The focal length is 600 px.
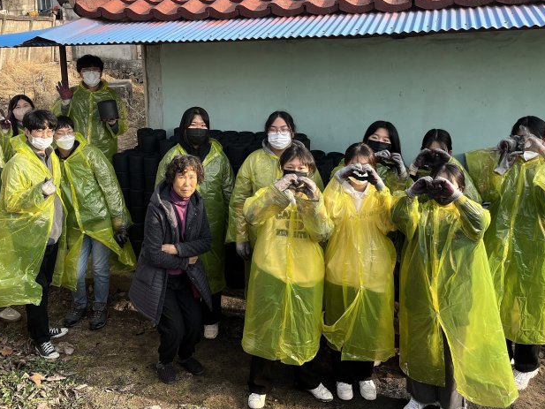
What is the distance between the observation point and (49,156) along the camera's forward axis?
14.2 ft

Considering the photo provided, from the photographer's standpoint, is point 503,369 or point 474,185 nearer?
point 503,369

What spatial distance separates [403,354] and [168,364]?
164 centimetres

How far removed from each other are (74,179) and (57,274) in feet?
2.59

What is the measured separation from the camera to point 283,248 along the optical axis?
3.73 m

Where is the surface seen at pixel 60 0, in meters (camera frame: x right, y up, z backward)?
(-4.88, 4.70, -13.47)

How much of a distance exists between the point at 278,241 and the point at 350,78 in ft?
7.41

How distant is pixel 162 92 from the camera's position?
6.10 meters

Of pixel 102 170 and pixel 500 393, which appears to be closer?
pixel 500 393

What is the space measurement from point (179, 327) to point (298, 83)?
266cm

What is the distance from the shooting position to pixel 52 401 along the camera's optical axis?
3.93m

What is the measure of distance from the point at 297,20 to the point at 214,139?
47.9 inches

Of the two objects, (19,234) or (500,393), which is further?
(19,234)

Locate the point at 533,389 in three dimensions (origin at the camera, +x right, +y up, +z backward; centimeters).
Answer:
(181, -128, -424)

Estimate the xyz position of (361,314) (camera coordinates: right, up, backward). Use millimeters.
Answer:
(551, -679, -3723)

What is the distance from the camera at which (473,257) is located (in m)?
3.46

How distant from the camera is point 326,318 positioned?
3958 mm

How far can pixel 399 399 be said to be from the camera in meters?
4.06

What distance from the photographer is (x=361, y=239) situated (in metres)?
3.71

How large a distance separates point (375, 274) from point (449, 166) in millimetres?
788

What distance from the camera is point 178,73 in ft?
19.6
